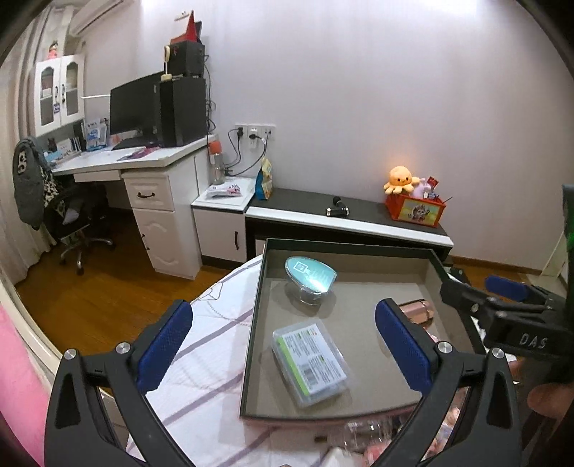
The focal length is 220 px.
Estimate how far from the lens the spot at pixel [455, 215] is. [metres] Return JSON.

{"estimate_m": 1.241}

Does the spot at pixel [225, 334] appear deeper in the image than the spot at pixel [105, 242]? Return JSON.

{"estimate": false}

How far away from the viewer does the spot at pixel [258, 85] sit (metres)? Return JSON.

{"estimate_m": 1.036}

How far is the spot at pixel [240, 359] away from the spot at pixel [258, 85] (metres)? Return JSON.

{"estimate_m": 1.287}

